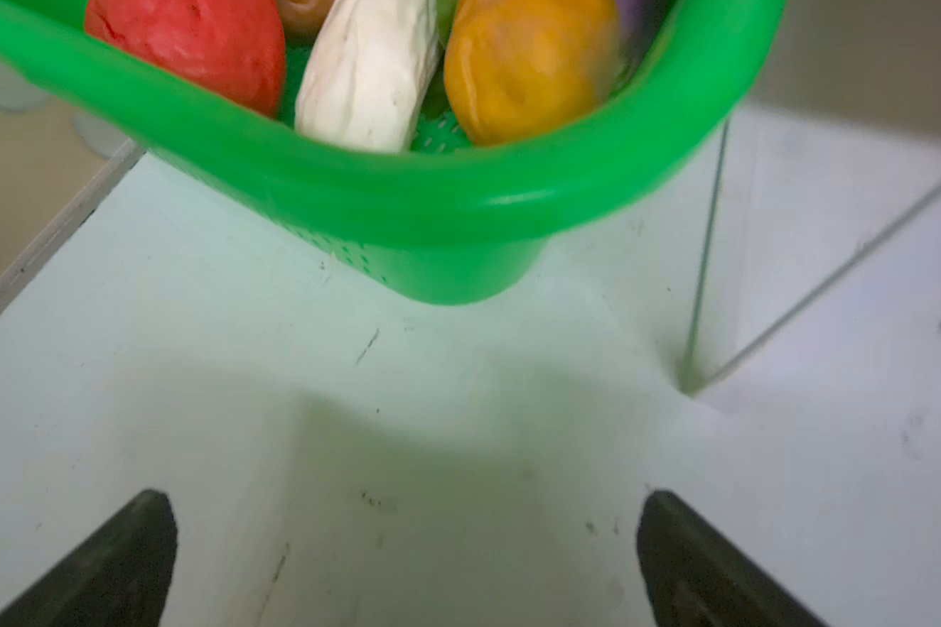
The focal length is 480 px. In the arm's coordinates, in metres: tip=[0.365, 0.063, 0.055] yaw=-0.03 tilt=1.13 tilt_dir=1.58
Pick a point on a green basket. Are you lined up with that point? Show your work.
Green basket: pixel (440, 217)
Where the gripper would land if it went straight down: (417, 556)
Gap right in the picture ≈ 0.010 m
Gap up in the picture ≈ 0.032 m
Picture right, in the arm's axes = (cos(yaw), sin(yaw)) = (cos(-0.03), sin(-0.03)) = (1.000, -0.030)
Picture up, in the arm's axes = (-sin(yaw), cos(yaw)) = (0.030, 1.000)
Move = gap right · picture right + gap up · picture up = 0.010 · (1.000, -0.030) + 0.032 · (0.030, 1.000) = (0.011, 0.032) m
New position = tip + move = (0.365, 0.063) + (0.011, 0.032) = (0.376, 0.095) m
Length of the move = √(0.011² + 0.032²) = 0.034 m
Lined up (within 0.02 m)? 0.034 ≥ 0.02, so no
